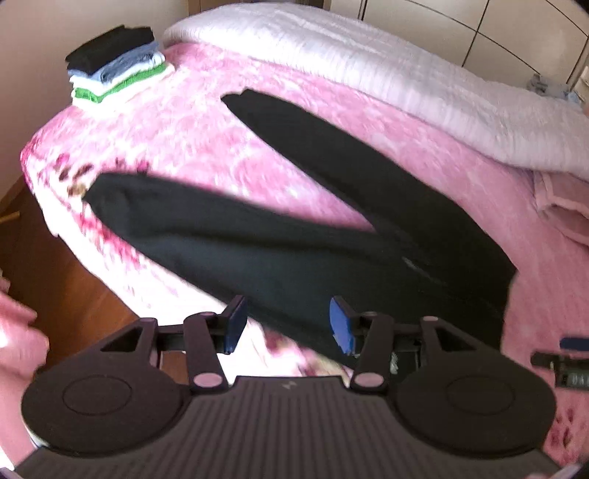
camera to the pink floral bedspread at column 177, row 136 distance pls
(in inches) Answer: 23.9 in
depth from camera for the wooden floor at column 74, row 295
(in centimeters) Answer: 95.1 cm
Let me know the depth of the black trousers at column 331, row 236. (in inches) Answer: 18.7 in
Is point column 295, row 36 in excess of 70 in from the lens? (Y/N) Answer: N
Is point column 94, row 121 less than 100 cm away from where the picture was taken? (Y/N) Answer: Y
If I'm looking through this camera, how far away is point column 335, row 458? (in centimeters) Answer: 3.7 cm
